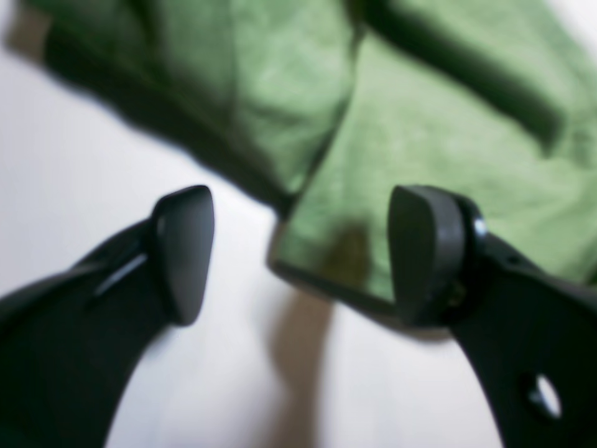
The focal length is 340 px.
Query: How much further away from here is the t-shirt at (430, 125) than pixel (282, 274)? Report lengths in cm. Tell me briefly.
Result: About 2.1 centimeters.
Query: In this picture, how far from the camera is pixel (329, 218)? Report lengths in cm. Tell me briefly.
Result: Somewhere near 13.6 centimeters.
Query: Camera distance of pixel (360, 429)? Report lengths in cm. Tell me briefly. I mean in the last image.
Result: Pixel (360, 429) sits about 13.9 centimeters away.
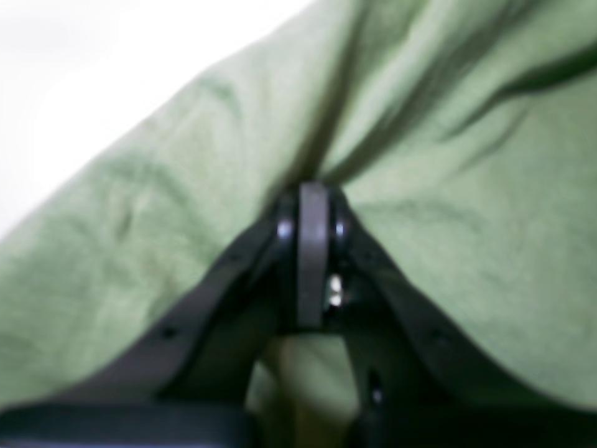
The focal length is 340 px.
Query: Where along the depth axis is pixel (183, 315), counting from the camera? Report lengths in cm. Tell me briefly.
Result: Roughly 6.7 centimeters.
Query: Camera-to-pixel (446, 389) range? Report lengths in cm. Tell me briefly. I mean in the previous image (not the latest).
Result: 15.2 centimeters or so.
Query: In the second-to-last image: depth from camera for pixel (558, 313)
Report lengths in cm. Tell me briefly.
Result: I'd say 5.9 centimeters.
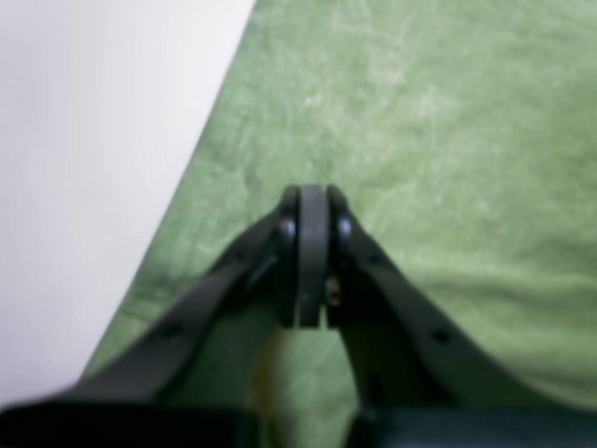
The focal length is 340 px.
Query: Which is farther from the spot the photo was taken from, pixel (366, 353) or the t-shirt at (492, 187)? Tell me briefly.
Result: Looks like the t-shirt at (492, 187).
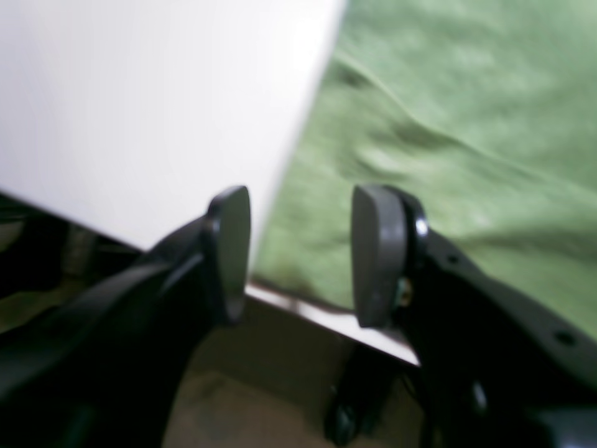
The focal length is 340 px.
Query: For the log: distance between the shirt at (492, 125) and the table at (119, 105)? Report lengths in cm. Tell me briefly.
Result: Straight line: 18.8 centimeters.
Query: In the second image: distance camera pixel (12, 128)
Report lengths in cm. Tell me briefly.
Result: Its depth is about 11.6 centimeters.
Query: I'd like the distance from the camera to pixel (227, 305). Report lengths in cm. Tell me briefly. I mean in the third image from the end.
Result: That's 7.1 centimeters.
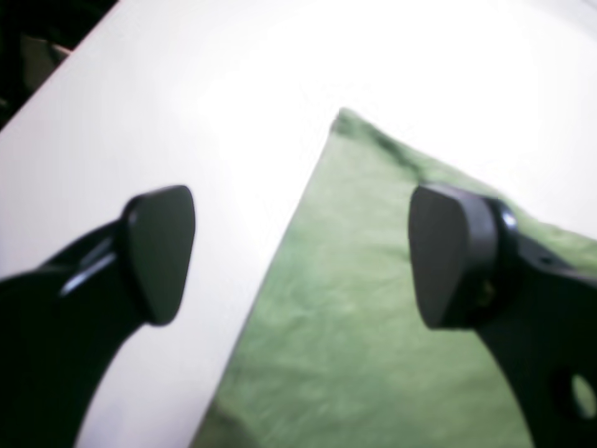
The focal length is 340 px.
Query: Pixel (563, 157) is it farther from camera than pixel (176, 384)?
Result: yep
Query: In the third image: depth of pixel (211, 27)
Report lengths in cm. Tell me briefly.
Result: Roughly 15.2 centimeters from the viewpoint.
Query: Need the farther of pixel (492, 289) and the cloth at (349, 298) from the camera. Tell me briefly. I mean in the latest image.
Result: The cloth at (349, 298) is farther.
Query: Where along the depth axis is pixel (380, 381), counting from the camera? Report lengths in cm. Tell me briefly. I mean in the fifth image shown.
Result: It's about 25.8 centimeters away.
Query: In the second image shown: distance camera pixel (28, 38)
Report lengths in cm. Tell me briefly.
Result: Roughly 11.9 centimeters.
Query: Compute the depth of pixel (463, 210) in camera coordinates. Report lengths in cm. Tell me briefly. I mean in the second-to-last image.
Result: The camera is 16.8 centimeters from pixel (463, 210).
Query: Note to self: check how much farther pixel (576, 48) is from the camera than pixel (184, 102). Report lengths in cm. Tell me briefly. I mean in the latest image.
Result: 9.2 centimeters more distance.
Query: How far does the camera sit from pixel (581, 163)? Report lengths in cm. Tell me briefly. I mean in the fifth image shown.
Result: Roughly 35.1 centimeters from the viewpoint.
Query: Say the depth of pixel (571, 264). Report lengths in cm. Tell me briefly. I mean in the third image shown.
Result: About 15.6 centimeters from the camera.
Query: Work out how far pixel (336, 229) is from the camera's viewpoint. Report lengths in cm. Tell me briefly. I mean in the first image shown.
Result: Somewhere near 13.6 centimeters.
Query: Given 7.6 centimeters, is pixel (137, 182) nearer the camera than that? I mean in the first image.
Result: nope
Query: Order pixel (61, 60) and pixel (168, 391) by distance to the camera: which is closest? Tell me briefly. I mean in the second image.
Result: The closer one is pixel (168, 391).
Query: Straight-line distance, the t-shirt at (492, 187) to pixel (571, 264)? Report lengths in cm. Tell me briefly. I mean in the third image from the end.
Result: I get 5.2 centimeters.
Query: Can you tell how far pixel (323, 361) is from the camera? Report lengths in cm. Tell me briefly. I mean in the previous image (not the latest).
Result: Roughly 91.7 centimeters from the viewpoint.
